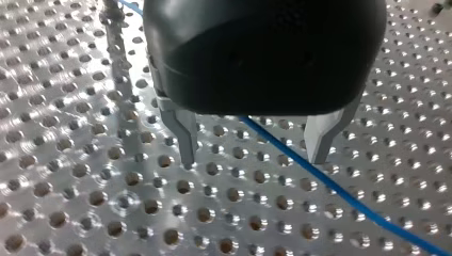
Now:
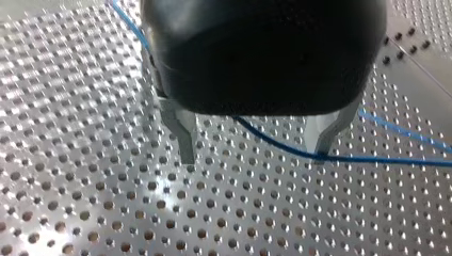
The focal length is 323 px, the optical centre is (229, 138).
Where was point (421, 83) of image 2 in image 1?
out of view
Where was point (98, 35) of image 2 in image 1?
[32, 29]
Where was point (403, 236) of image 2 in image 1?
out of view
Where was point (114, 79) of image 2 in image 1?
[65, 97]
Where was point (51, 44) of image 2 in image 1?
out of view
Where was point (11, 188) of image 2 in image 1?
out of view
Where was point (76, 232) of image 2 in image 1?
out of view
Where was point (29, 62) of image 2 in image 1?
out of view
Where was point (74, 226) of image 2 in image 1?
out of view
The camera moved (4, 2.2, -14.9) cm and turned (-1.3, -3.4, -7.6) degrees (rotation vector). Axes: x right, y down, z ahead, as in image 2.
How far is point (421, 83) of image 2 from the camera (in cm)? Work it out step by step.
In image 1: out of view, so can't triangulate
Depth ≈ 43.5 cm
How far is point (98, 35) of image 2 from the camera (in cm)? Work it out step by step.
In image 1: (32, 29)
Lens distortion: small
With the camera's turn undone = (32, 29) rotated by (1.3, 3.4, 7.6) degrees = (72, 1)
Parallax in y = 1 - 35 = -34 px
Pixels from centre = 1 - 138 = -137 px
Depth = (focal length × move down - pixels from centre × move ahead) / parallax = (323 × 2.2 - (-137) × (-14.9)) / (-34) = (710.6 - 2041.3) / (-34) = -1330.7 / (-34) = 39.1 cm
